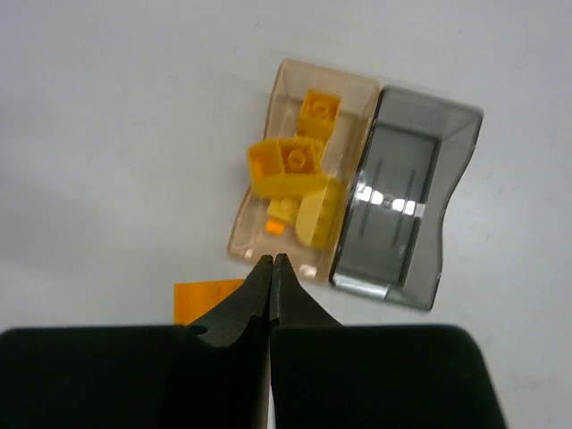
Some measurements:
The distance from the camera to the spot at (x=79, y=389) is 0.03 m.
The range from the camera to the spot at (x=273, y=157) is 0.26 m.
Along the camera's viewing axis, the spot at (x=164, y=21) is 0.35 m out.
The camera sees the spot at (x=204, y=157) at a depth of 0.34 m.
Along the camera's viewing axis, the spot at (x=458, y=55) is 0.33 m out.
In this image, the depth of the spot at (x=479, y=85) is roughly 0.33 m.
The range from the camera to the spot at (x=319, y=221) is 0.30 m.
